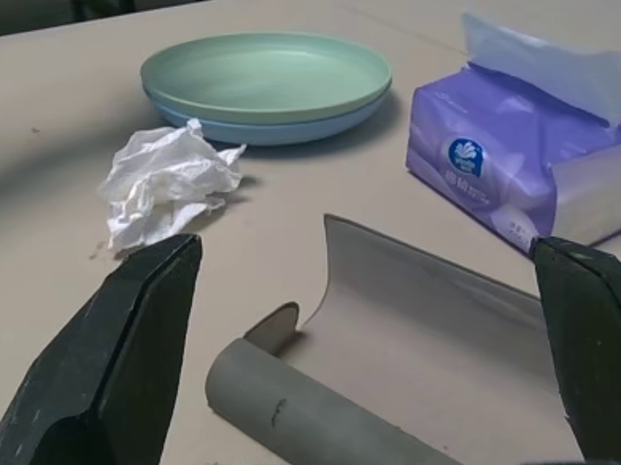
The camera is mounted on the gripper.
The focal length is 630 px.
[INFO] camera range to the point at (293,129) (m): 0.408
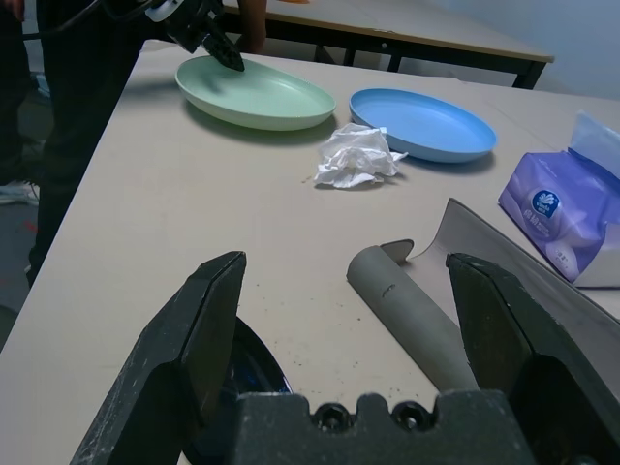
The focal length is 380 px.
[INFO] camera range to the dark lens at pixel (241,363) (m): 0.185
